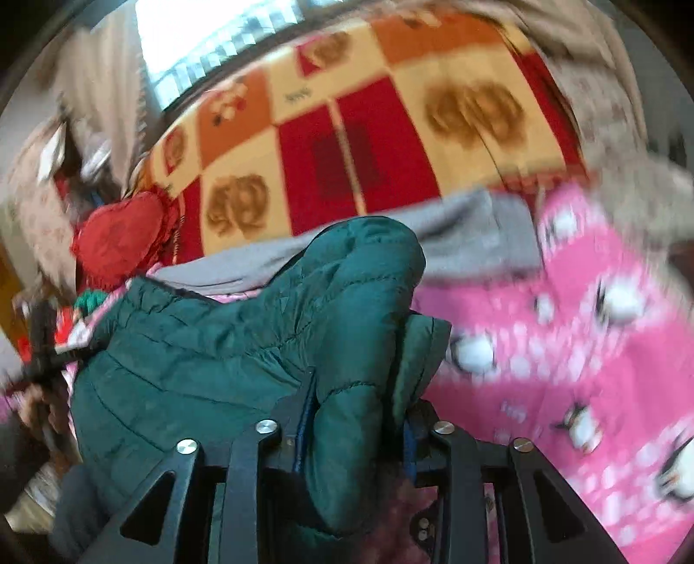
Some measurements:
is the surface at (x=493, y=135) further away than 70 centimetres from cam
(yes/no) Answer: no
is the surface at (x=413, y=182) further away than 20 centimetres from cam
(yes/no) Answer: yes
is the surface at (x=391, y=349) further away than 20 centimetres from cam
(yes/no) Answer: no
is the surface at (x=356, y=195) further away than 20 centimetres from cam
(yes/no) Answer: yes
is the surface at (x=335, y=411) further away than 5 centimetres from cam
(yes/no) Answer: yes
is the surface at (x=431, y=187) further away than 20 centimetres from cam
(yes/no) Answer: yes
